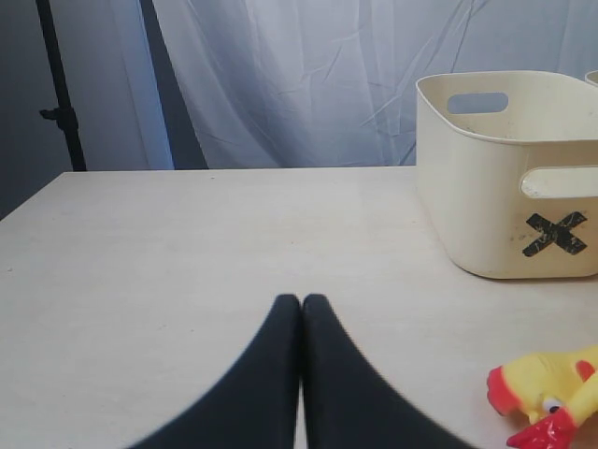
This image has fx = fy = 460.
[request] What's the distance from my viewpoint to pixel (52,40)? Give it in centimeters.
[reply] about 74.2 cm
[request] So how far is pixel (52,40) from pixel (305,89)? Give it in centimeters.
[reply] about 41.4 cm
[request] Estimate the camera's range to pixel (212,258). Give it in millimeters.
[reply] about 493 mm
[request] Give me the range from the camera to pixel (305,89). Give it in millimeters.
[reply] about 812 mm
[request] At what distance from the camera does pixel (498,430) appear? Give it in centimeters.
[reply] about 30.0 cm
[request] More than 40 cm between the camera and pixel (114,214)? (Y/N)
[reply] Y
